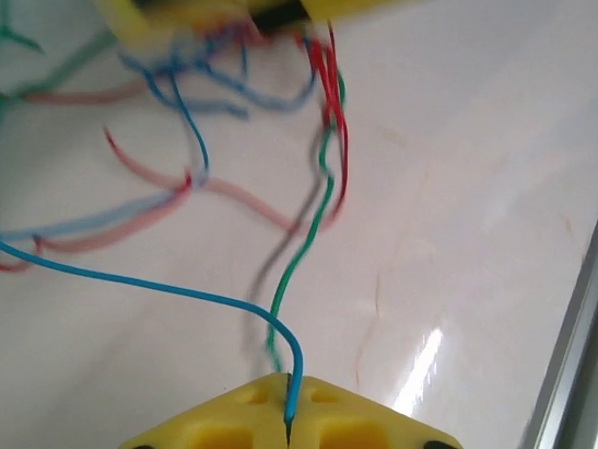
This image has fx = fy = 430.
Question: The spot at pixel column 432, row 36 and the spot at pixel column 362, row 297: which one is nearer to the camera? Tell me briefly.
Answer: The spot at pixel column 362, row 297 is closer.

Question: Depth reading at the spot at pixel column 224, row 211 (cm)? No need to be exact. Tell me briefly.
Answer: The spot at pixel column 224, row 211 sits about 18 centimeters away.

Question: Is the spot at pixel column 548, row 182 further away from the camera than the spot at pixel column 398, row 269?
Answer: yes

